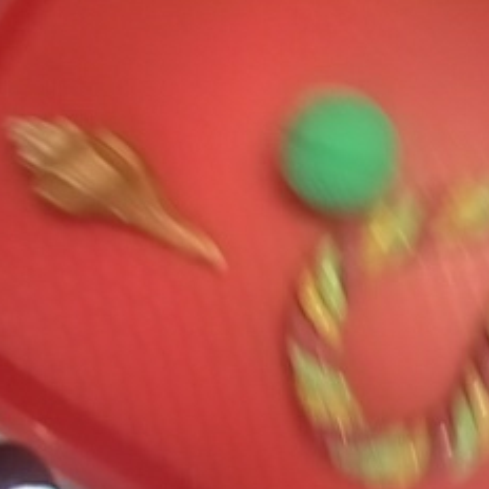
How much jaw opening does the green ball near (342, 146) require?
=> 37 mm
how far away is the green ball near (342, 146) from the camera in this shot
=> 219 mm
